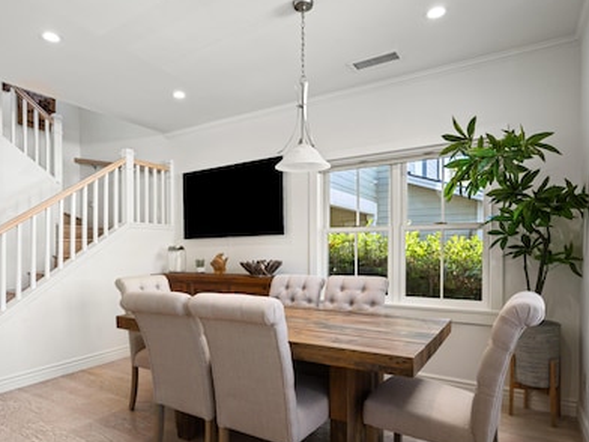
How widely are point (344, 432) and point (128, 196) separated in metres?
3.64

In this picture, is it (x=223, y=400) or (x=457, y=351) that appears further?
(x=457, y=351)

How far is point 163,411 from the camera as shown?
212 cm

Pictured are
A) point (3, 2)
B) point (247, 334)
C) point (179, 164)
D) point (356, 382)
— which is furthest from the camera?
point (179, 164)

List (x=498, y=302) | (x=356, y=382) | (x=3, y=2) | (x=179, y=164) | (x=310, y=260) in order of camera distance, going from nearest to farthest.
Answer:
(x=356, y=382) → (x=3, y=2) → (x=498, y=302) → (x=310, y=260) → (x=179, y=164)

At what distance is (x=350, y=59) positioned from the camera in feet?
11.5

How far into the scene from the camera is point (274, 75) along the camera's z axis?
374 centimetres

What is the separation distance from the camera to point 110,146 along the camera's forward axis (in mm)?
6180

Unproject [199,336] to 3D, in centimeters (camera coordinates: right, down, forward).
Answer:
(-47, 56, 186)

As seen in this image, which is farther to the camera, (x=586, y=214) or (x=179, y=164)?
(x=179, y=164)

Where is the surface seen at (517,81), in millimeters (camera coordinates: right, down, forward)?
(1741, -1080, 3453)

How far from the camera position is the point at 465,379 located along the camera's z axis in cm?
346

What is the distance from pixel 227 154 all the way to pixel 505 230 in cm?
311

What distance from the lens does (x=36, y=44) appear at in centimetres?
295

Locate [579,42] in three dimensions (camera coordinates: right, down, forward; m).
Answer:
(2.04, -1.27, 3.23)

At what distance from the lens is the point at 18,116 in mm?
4822

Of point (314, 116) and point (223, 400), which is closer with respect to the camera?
point (223, 400)

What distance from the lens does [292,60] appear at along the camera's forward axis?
346cm

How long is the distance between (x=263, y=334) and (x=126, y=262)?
3304 millimetres

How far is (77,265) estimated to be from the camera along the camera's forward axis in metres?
3.88

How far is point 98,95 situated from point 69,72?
1.70ft

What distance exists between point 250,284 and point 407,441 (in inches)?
77.1

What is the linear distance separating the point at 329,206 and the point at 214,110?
67.5 inches
